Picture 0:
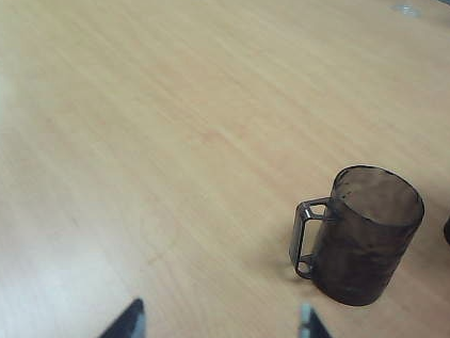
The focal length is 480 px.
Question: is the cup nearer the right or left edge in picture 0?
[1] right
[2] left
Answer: [1] right

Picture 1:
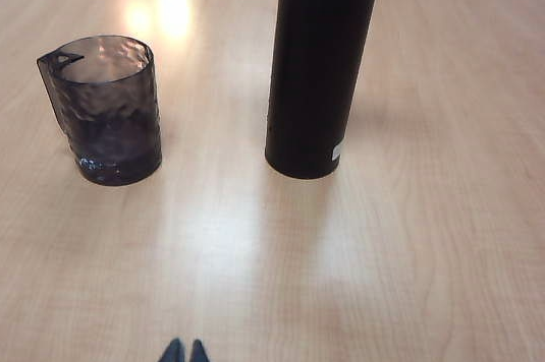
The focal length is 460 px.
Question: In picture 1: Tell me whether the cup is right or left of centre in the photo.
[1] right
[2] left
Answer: [2] left

